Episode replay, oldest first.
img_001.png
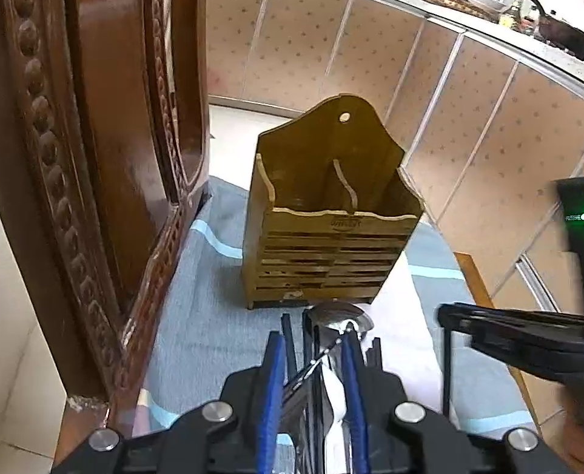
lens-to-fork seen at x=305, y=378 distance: 0.32 m
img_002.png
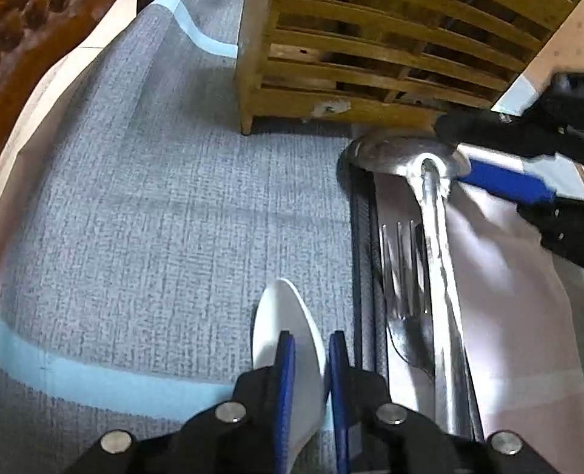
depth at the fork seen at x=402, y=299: 0.16 m
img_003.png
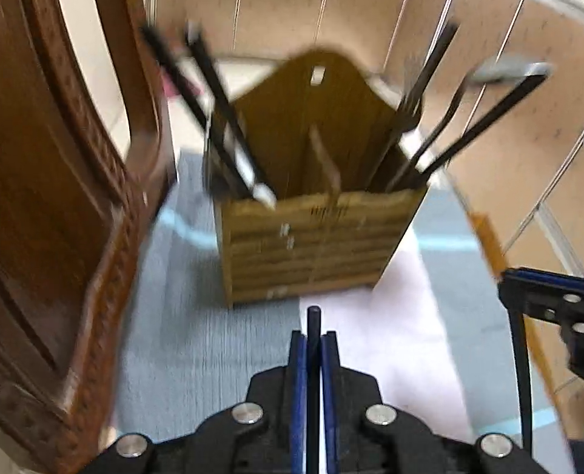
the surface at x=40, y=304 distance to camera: 0.15 m
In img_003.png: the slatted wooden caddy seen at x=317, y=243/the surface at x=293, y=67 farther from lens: The slatted wooden caddy seen at x=317, y=243
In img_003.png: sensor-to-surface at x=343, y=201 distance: 0.24 m
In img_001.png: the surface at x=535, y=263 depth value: 0.79 m
